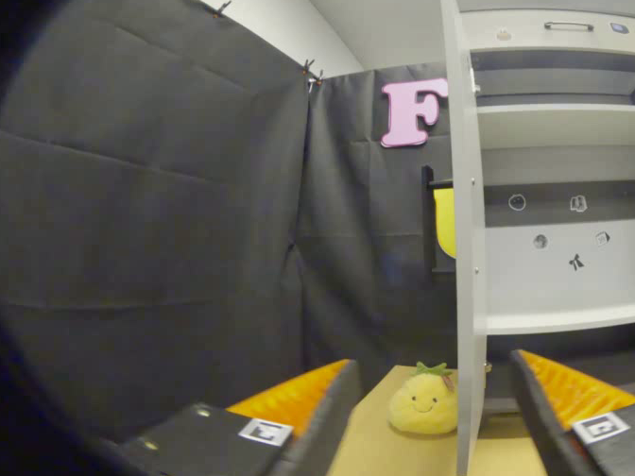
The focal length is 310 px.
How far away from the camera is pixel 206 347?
868mm

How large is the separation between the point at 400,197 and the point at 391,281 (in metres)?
0.333

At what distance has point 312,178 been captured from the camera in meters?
1.143

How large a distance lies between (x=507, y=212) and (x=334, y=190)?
650mm

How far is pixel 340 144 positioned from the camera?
1100mm

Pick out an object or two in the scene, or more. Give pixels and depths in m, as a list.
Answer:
- shoe cabinet (574, 151): 0.492 m

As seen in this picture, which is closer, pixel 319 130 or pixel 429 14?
pixel 319 130

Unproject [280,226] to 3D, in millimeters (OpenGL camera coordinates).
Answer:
(-142, 47, -1135)

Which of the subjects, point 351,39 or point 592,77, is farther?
point 351,39

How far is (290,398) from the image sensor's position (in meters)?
0.125

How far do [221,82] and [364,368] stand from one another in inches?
50.65

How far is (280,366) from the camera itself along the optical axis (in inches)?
42.56

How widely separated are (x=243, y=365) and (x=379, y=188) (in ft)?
2.804

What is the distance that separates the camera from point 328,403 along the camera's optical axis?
0.118 meters

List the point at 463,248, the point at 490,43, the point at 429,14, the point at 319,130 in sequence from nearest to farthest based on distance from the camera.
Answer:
the point at 463,248, the point at 490,43, the point at 319,130, the point at 429,14

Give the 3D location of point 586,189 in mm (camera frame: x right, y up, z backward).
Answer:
(613, 123, -488)

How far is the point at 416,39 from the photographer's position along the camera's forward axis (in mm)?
1954

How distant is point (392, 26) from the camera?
1.862 meters
